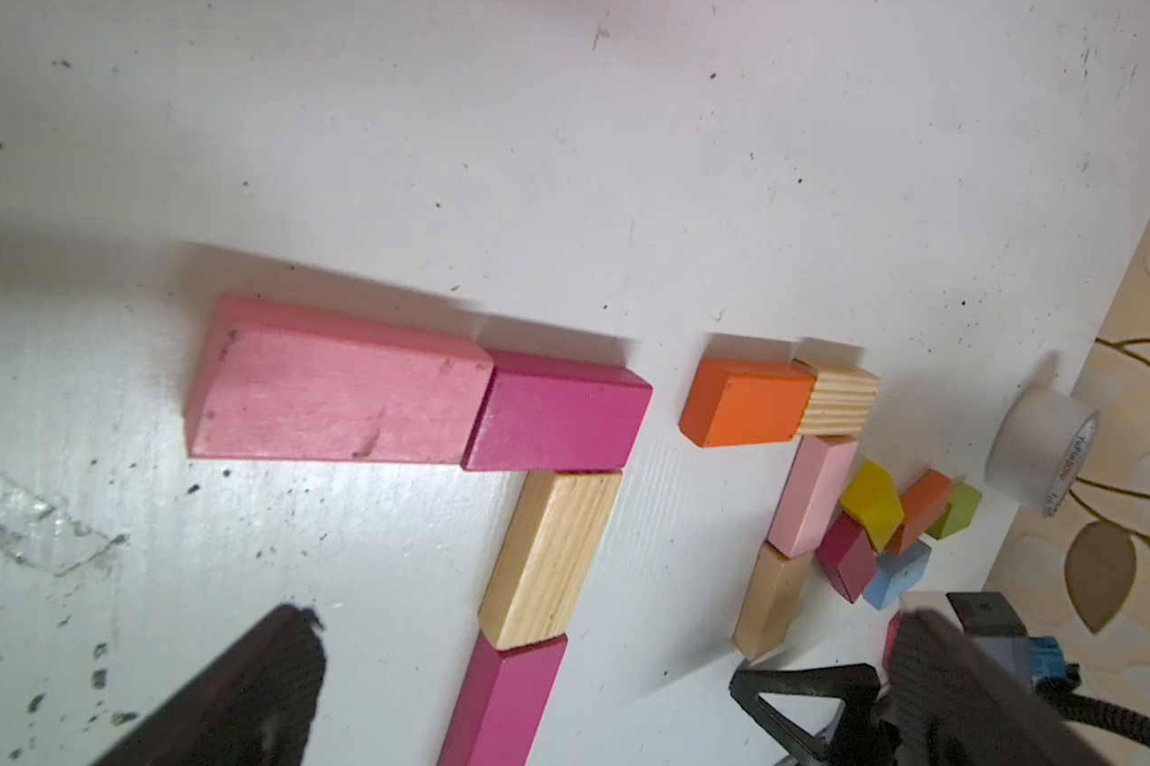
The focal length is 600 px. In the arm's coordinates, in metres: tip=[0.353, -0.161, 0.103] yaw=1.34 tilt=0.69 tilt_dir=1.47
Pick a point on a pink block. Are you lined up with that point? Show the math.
Pink block: pixel (333, 396)
Spot straight below the gripper: (425, 427)
Error right in the image ~ -0.019 m
Error up in the image ~ 0.014 m
Image right, in the arm's axes = (cos(yaw), sin(yaw)) = (cos(1.34), sin(1.34)) = (0.229, 0.973)
Image up, in the arm's axes = (-sin(yaw), cos(yaw)) = (-0.973, 0.229)
Move = error right * image right + error up * image up = -0.019 * (0.229, 0.973) + 0.014 * (-0.973, 0.229) = (-0.018, -0.015) m
Target = tip + move = (0.353, -0.161) + (-0.018, -0.015) = (0.335, -0.176) m
Distance to move = sqrt((-0.018)**2 + (-0.015)**2) = 0.023 m
Lined up (within 0.02 m)? 0.023 >= 0.02, so no
